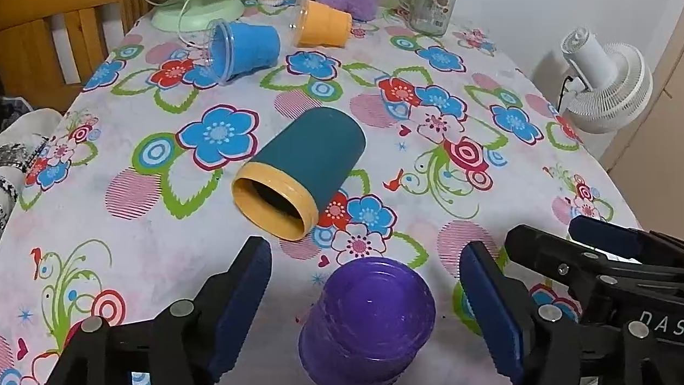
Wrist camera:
What width must the gripper clear to close on the teal cup at [300, 171]?
=> Something like 6.2 centimetres.
The orange cup at [321, 25] or the table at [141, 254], farther from camera?
=> The more distant is the orange cup.
Looking at this photo, is the blue cup at [246, 49] or the purple cup at [368, 325] farther from where the picture was taken?
=> The blue cup lies farther out.
What size is the teal cup at [300, 171] along its longest edge?
=> close to 11.4 centimetres
